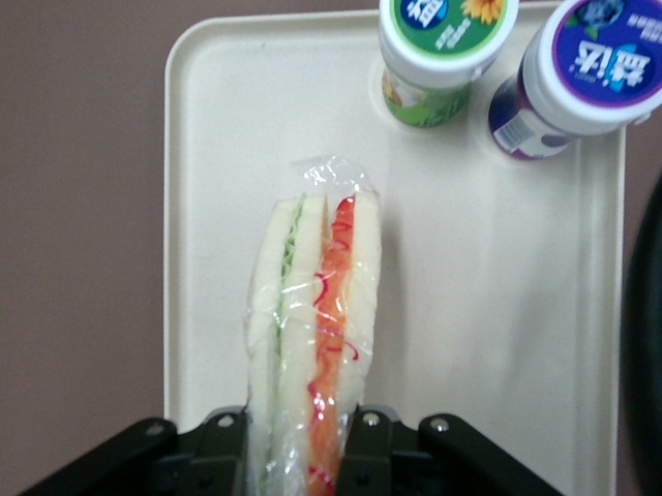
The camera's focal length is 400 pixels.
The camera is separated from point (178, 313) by 25.6 cm.
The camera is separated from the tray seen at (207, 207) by 25.5 cm.
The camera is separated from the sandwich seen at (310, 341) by 12.9 cm.
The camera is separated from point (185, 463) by 9.2 cm.
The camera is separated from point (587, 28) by 14.9 cm.
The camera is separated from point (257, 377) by 12.3 cm.
